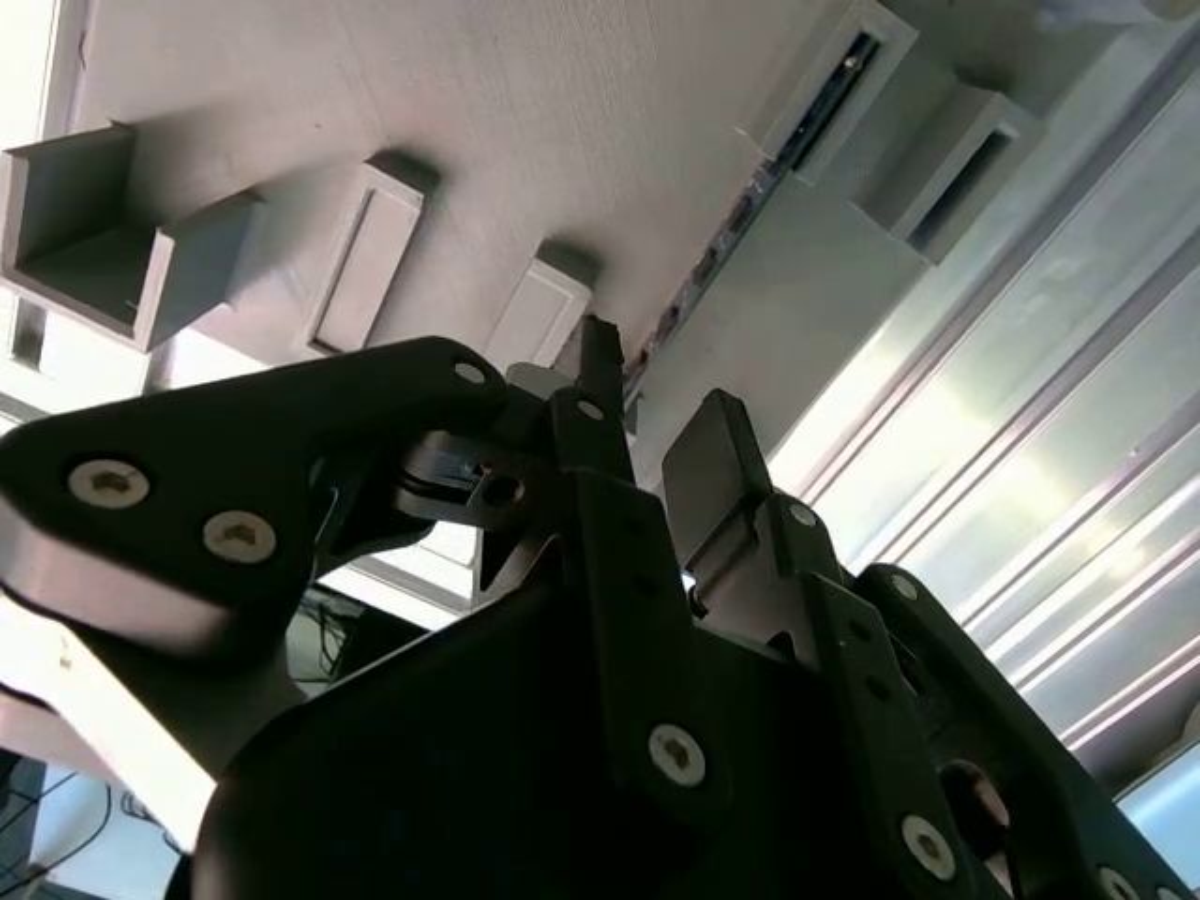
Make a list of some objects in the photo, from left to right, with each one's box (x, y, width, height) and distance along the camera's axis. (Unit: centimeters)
gray open box: [0, 124, 257, 228], 18.5 cm
gray rectangular block: [302, 154, 135, 200], 18.4 cm
gray rectangular block: [486, 242, 108, 129], 19.2 cm
gray rectangular block: [737, 0, 180, 184], 16.1 cm
gray rectangular block: [859, 82, 182, 180], 15.8 cm

